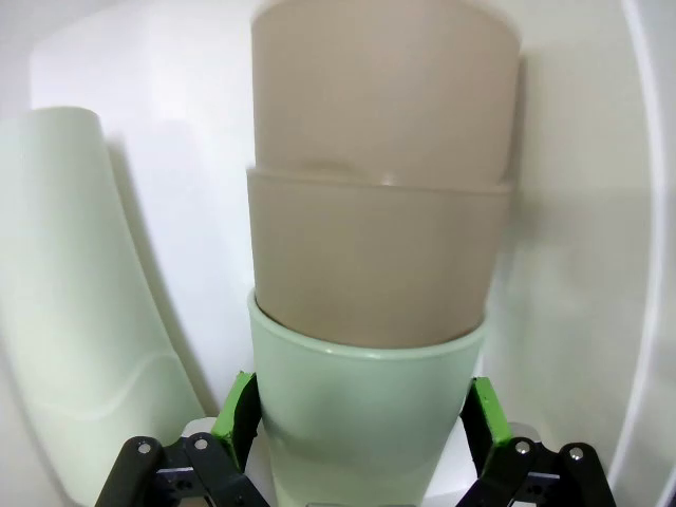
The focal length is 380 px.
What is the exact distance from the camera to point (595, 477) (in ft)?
0.221

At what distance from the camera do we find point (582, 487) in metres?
0.066

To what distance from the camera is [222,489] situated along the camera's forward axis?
7.6 cm

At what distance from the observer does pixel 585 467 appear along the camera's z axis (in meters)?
0.071

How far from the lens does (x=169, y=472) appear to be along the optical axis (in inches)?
3.13

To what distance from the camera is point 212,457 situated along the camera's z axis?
0.275 ft
